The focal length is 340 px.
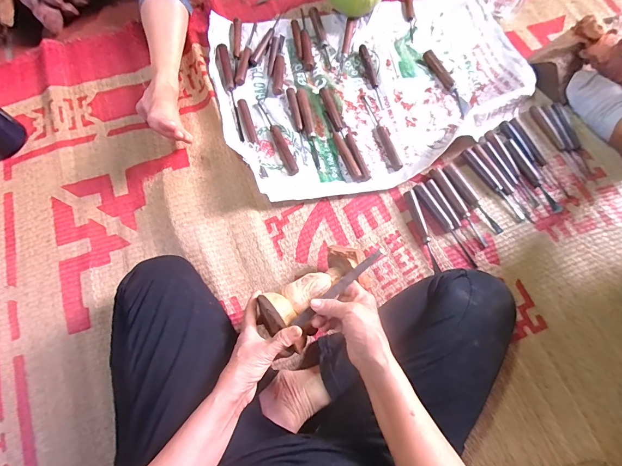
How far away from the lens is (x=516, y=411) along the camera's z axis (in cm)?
54.2

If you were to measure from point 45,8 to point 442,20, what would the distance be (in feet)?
2.883

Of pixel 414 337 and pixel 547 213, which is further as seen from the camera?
pixel 547 213

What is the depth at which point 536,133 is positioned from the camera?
70.0 cm

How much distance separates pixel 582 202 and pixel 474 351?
43.1 centimetres

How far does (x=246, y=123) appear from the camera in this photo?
71.1 centimetres

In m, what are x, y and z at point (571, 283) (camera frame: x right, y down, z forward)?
(0.468, 0.091, 0.611)

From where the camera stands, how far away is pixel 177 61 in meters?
0.716

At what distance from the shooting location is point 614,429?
0.528 m

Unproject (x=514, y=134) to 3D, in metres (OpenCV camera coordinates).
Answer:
(0.411, -0.200, 0.686)

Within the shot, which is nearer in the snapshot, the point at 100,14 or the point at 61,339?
the point at 61,339

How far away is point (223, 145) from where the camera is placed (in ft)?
2.259

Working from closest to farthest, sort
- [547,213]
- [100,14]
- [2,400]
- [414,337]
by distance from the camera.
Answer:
[414,337] → [2,400] → [547,213] → [100,14]

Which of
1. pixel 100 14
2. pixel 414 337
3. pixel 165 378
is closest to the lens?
pixel 165 378

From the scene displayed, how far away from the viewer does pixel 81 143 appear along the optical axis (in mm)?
714

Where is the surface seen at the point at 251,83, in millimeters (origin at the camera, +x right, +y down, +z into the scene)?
(-132, -332, 749)

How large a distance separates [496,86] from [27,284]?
3.272ft

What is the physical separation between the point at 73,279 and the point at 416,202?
654mm

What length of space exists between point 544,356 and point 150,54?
96.1 cm

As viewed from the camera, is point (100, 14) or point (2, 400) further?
point (100, 14)

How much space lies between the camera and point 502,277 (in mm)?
616

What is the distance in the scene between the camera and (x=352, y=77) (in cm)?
75.1

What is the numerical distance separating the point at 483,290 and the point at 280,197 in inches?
14.97
